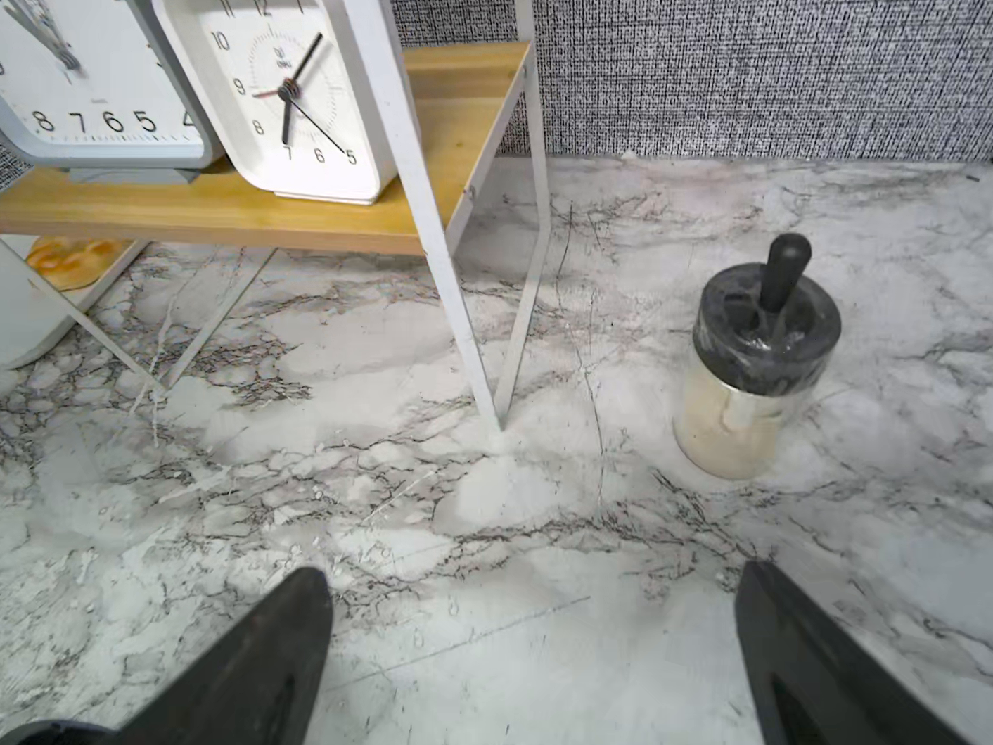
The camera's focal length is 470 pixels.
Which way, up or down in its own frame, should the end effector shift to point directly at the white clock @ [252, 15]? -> up
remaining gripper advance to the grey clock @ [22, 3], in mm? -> 194
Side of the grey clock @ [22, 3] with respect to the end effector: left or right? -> left
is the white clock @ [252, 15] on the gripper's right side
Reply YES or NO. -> NO
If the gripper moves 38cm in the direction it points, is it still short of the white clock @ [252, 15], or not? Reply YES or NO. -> NO
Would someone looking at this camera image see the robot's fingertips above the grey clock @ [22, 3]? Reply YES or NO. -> NO
